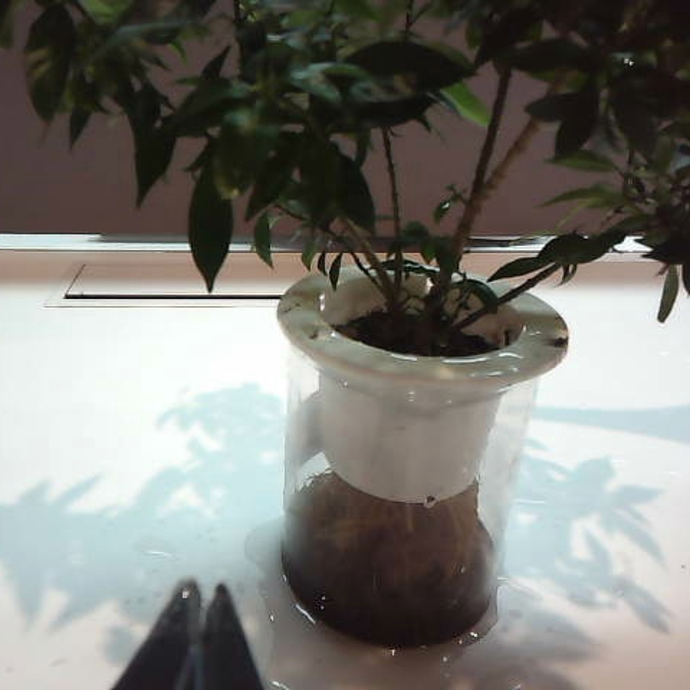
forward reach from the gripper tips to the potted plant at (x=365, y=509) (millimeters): 136
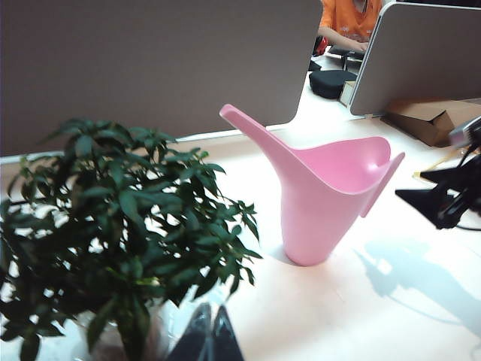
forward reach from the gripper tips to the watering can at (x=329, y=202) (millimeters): 329
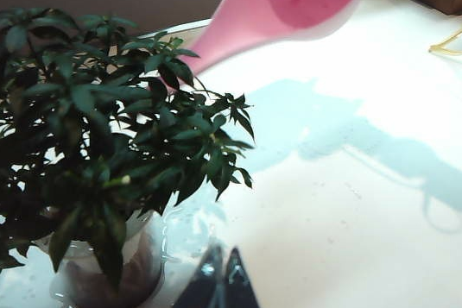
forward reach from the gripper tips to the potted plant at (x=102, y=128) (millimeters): 115
